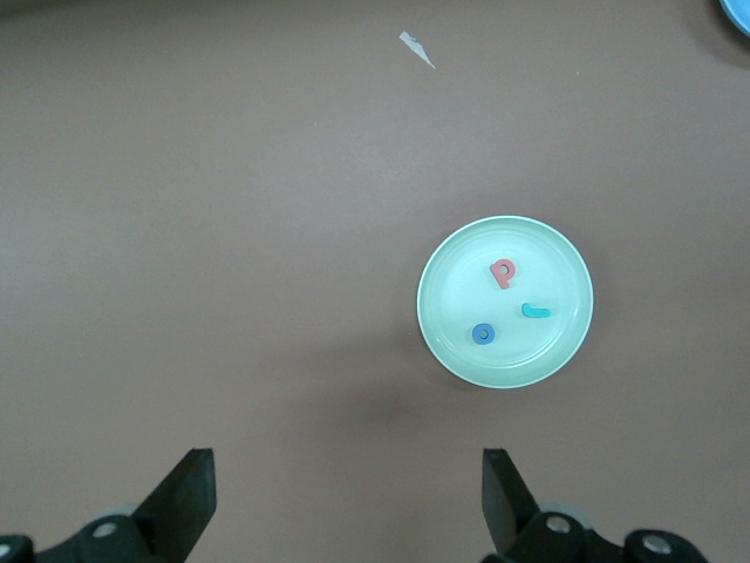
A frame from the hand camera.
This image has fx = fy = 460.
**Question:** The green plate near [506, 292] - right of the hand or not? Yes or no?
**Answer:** Yes

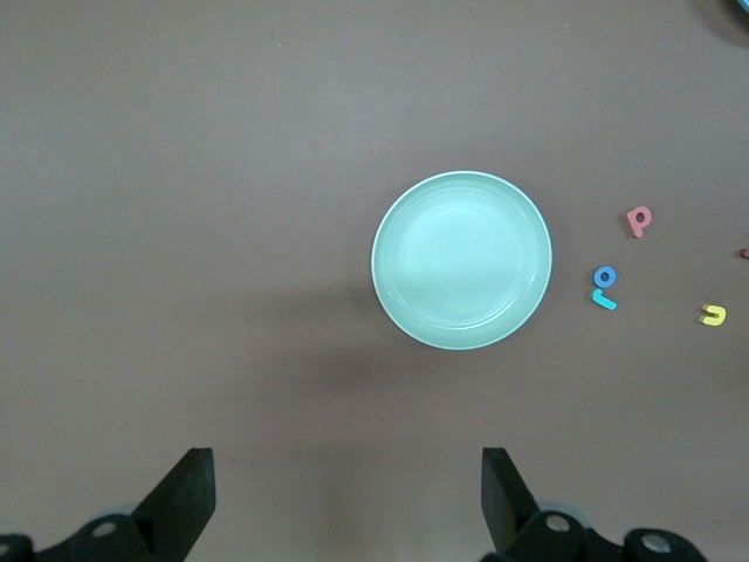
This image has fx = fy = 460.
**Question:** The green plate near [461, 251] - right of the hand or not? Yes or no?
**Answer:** Yes

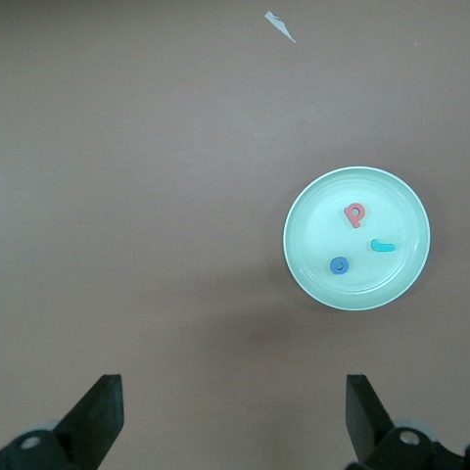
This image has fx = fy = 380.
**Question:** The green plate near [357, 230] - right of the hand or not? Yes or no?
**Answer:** Yes

